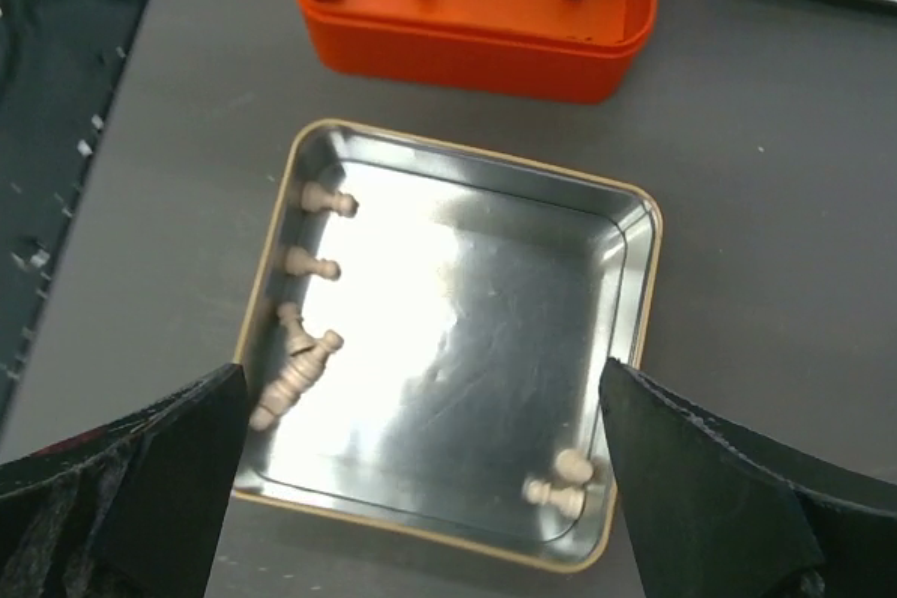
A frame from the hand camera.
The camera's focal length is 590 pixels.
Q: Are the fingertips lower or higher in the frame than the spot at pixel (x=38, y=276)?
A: In the frame, the fingertips appear lower than the spot at pixel (x=38, y=276).
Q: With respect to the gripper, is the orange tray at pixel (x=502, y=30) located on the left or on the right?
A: It's right for the orange tray.
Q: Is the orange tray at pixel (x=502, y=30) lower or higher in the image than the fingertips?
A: The orange tray at pixel (x=502, y=30) is higher in the image.
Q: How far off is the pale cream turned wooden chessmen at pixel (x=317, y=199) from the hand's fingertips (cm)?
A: My estimate: 20.1 cm.
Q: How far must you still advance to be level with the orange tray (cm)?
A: Around 21.1 cm to go.
